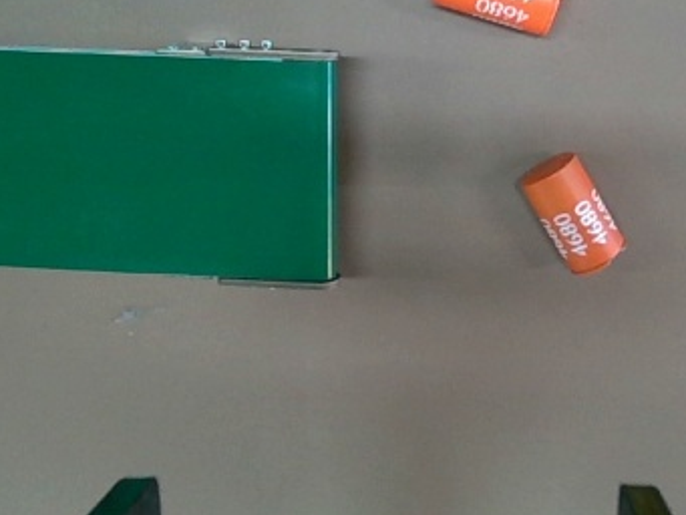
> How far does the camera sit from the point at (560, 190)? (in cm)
52.5 cm
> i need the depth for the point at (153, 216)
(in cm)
54.6 cm
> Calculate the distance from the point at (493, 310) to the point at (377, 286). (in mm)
94 mm
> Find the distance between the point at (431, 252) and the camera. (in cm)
60.0 cm
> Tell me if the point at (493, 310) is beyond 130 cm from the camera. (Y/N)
N
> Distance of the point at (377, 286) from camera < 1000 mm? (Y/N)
Y
